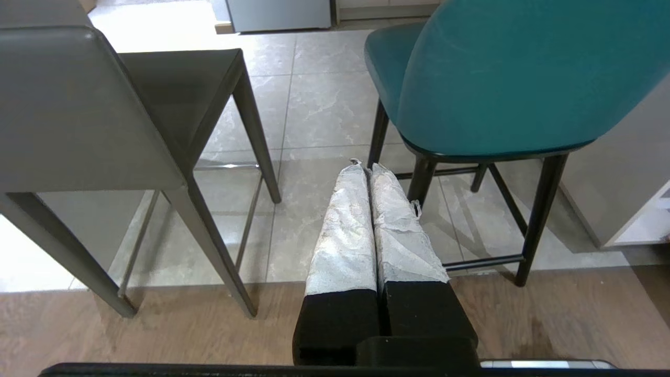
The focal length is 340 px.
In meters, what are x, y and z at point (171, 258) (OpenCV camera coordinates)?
(-0.534, 0.207, 1.106)

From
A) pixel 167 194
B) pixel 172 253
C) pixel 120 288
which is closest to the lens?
pixel 167 194

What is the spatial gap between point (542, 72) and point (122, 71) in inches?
20.24

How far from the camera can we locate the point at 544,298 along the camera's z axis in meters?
0.968

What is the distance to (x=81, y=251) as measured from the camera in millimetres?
773

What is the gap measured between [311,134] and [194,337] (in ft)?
2.984

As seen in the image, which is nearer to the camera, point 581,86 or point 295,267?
point 581,86

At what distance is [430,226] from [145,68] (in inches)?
36.42

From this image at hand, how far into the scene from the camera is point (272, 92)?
173.7cm

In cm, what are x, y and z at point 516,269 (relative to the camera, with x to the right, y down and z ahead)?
(54.8, 22.8, 103.3)

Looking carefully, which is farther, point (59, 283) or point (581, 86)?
point (59, 283)

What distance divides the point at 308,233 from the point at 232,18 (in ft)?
5.434

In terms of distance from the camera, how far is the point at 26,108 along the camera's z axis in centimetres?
43.6

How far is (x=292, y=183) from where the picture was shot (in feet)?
4.303

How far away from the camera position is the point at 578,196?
104.9 cm

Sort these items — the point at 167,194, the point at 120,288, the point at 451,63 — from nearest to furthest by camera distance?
the point at 451,63 → the point at 167,194 → the point at 120,288

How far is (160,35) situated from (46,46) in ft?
7.356

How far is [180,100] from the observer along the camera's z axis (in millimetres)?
655

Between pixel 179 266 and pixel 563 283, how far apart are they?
3.842ft

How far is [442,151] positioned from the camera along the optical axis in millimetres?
565

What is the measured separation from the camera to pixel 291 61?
1.941 meters

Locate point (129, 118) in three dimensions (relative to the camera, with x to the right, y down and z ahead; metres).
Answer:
(-0.272, -0.101, 0.445)

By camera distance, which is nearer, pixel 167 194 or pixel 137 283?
pixel 167 194
